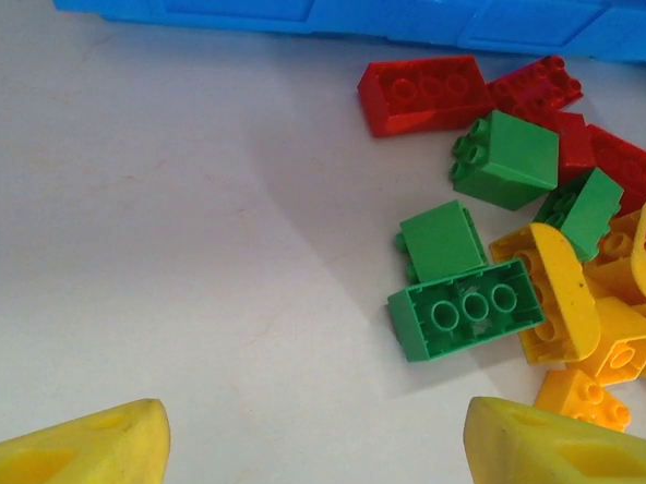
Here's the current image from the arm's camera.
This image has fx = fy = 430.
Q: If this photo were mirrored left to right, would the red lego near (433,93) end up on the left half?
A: Yes
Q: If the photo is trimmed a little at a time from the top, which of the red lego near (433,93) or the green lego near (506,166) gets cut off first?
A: The red lego
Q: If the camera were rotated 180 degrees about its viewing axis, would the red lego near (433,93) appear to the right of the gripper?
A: No
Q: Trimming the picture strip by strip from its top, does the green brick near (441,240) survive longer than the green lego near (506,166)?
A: Yes
